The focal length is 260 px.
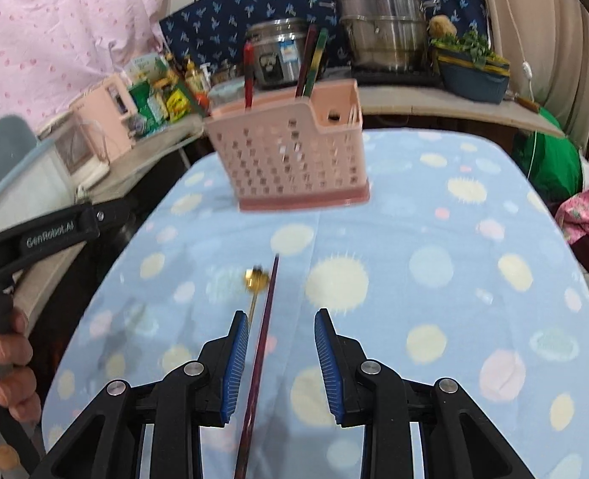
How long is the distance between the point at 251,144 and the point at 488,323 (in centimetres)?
31.4

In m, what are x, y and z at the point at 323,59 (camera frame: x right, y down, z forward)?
(0.139, -0.792, 0.956)

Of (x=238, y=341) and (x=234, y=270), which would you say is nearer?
(x=238, y=341)

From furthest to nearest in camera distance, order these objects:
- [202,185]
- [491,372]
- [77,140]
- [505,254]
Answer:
1. [77,140]
2. [202,185]
3. [505,254]
4. [491,372]

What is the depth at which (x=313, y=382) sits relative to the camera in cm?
18.6

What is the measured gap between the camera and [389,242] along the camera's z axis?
0.27 metres

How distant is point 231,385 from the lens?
0.07 m

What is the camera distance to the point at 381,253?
0.26 metres

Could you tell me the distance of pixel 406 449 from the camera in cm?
4.2

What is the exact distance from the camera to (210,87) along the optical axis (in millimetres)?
958

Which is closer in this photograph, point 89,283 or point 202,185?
point 202,185

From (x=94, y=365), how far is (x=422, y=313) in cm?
37.3

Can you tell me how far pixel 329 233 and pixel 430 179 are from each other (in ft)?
0.59

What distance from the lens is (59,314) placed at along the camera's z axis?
0.48 metres

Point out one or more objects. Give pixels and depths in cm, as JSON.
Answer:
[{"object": "dark red chopstick", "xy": [258, 359], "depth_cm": 21.0}, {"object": "pink perforated utensil basket", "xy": [292, 156], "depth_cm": 29.7}, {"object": "gold spoon", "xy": [256, 281], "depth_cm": 26.6}]

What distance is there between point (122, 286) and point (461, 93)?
0.89 meters

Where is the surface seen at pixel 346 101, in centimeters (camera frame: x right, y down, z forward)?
(6.6, -17.2, 29.1)

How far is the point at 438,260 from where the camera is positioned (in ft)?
0.78
